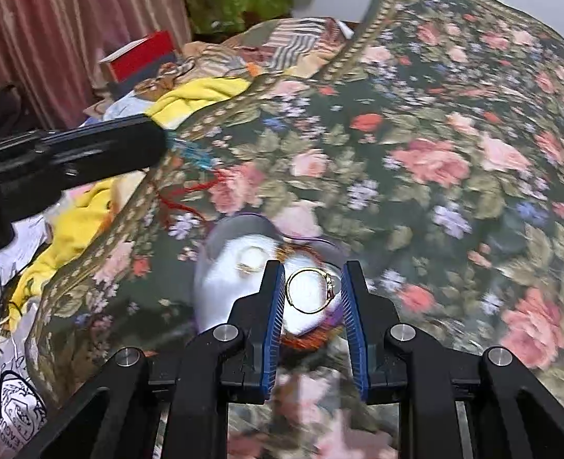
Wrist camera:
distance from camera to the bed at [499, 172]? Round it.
22 centimetres

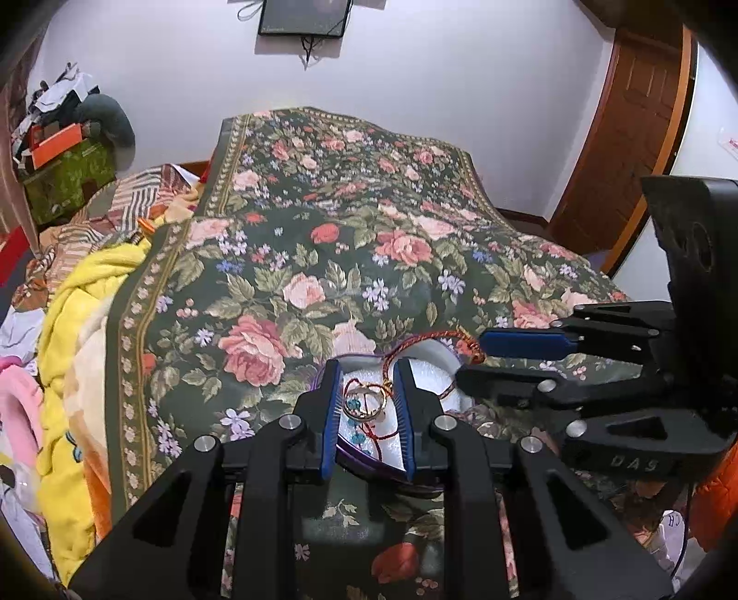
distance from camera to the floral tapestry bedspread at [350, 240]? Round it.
27 centimetres

